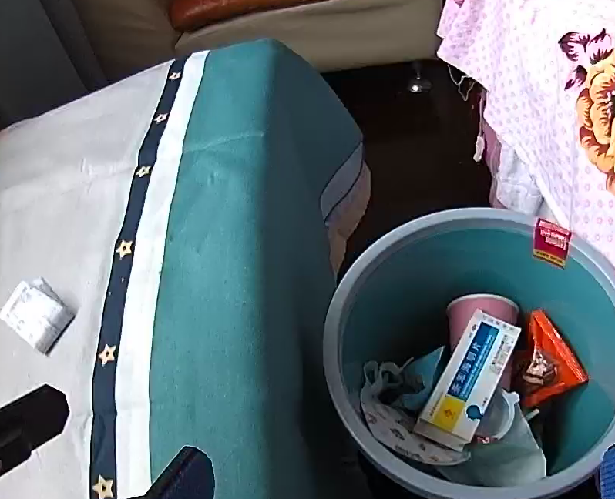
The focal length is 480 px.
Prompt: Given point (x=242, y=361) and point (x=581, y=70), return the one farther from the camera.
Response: point (x=581, y=70)

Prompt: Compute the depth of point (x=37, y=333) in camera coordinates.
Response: about 32cm

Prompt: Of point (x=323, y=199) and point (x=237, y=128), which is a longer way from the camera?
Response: point (x=323, y=199)

